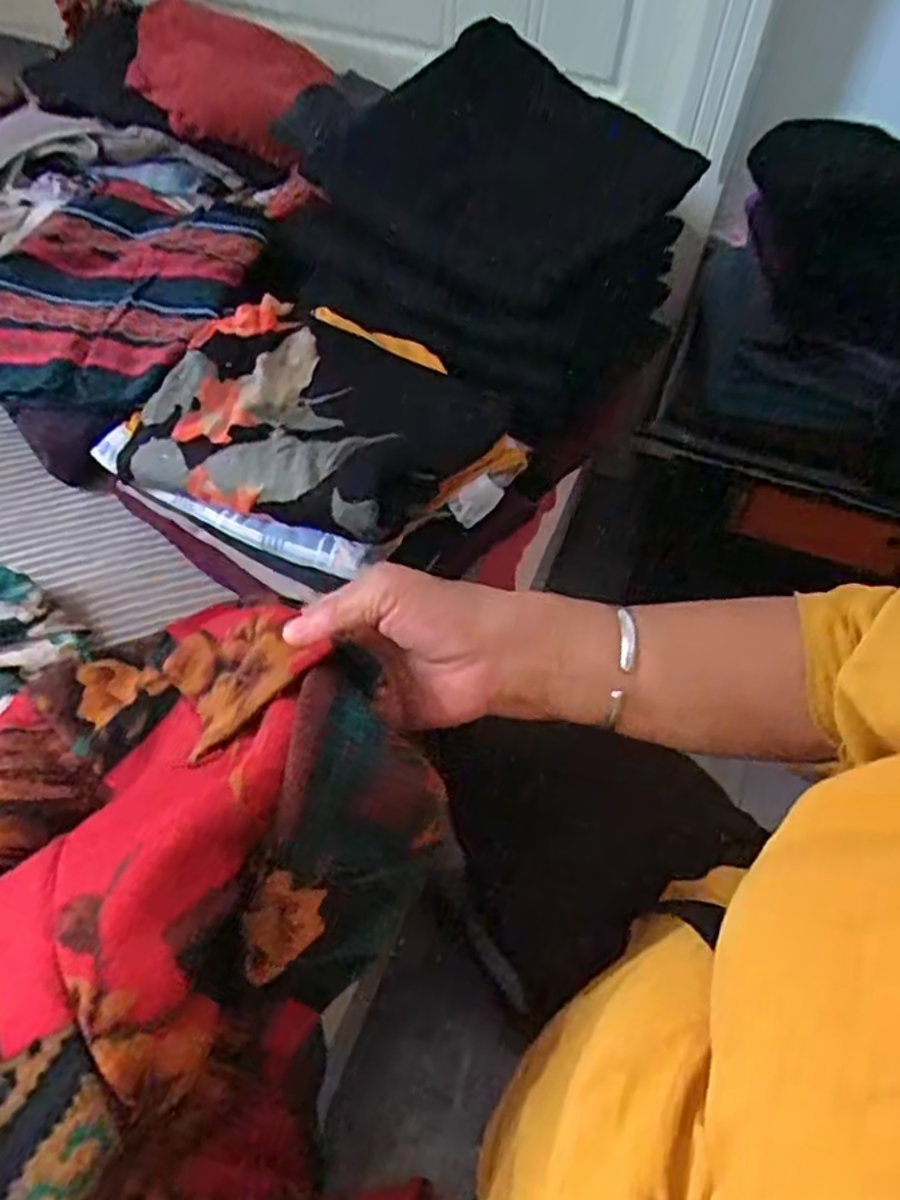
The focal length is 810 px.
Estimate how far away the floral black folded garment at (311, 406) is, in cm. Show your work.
Endpoints: (167, 375), (451, 490)
Actual span: about 21.7 cm
Span in the image = sqrt((451 - 167)^2 + (490 - 375)^2) = 306 px
Distance = focal length * actual span / span in the image = 810 * 21.7 / 306 = 57.4 cm
